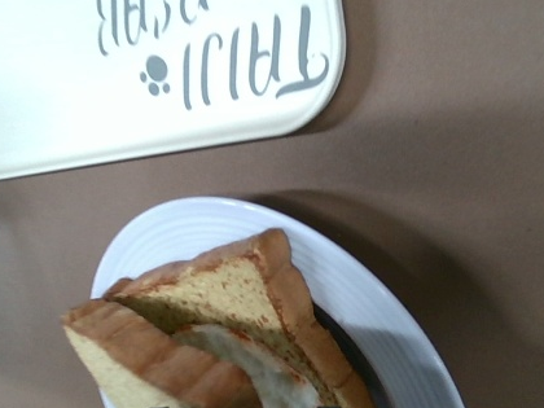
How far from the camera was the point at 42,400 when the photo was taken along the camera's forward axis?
42.1cm

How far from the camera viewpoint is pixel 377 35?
190 millimetres

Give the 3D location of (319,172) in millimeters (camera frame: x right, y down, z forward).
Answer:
(20, -13, 217)

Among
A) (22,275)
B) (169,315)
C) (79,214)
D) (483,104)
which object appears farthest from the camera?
(22,275)

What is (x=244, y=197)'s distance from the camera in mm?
243

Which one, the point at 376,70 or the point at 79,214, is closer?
the point at 376,70

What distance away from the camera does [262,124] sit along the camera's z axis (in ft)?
0.728

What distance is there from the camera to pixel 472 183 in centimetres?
18.1

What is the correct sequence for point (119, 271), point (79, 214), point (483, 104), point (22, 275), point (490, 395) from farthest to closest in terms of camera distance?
point (22, 275), point (79, 214), point (119, 271), point (490, 395), point (483, 104)

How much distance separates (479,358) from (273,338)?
83 millimetres

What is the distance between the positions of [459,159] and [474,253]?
0.035m

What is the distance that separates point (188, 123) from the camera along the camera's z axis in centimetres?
25.0

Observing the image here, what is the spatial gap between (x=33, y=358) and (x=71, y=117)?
226mm

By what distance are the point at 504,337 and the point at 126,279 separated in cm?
17.7

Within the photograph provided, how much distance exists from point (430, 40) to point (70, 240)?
259 mm

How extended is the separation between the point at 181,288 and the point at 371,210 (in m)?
0.086

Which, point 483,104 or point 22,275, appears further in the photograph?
point 22,275

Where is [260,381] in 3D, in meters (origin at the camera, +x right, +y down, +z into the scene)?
(-0.005, 0.072, 0.199)

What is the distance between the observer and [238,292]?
0.630 ft

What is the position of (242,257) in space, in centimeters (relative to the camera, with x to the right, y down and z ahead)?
(-1.1, 2.0, 18.4)

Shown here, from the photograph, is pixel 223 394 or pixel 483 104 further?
pixel 483 104

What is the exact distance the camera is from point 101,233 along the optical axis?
1.029 feet

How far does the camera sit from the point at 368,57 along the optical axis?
7.62 inches
